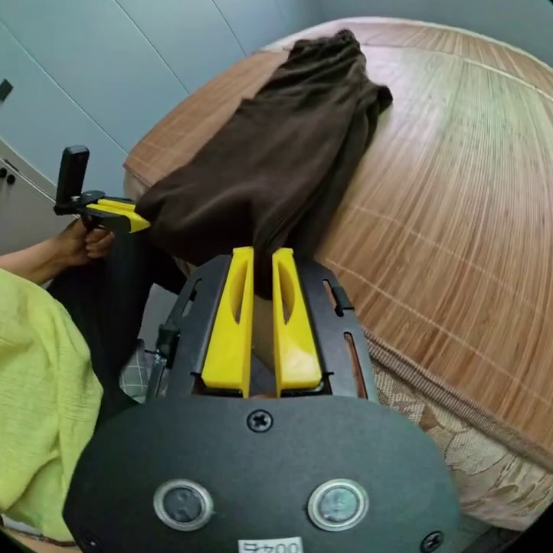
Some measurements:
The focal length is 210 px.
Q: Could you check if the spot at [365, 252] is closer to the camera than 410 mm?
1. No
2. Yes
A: 2
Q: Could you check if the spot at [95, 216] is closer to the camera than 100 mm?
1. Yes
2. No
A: 2
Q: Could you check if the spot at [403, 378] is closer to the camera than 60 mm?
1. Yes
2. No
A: 2
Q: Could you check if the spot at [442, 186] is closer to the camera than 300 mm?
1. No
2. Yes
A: 2
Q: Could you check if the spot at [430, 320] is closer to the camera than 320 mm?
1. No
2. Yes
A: 2
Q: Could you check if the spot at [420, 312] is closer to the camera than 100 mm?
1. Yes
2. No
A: 2
